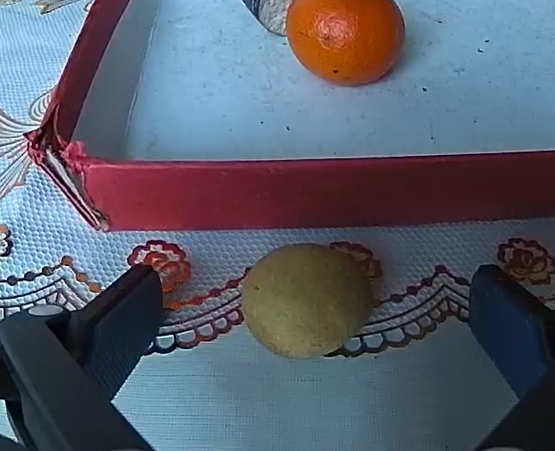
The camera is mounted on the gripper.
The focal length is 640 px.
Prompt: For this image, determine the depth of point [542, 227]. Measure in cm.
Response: 18.8 cm

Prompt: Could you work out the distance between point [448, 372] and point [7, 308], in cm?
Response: 11.8 cm

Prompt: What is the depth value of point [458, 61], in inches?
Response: 9.9 in

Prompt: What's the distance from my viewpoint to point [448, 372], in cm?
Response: 15.6 cm

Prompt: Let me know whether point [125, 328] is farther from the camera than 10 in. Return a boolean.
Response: false

